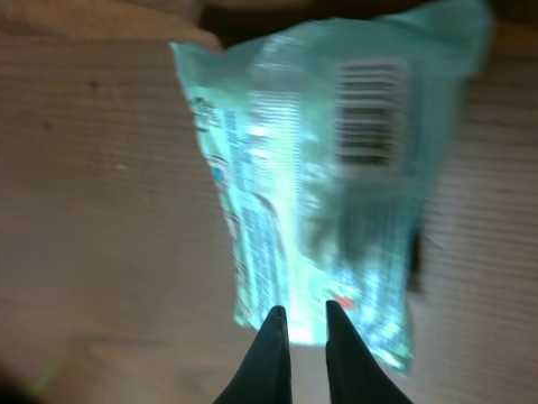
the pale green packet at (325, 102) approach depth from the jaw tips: 24 millimeters
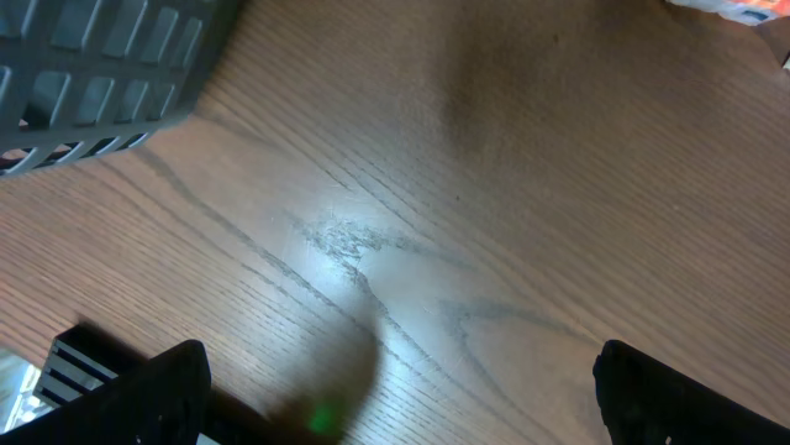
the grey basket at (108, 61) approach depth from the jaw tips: 100 millimeters
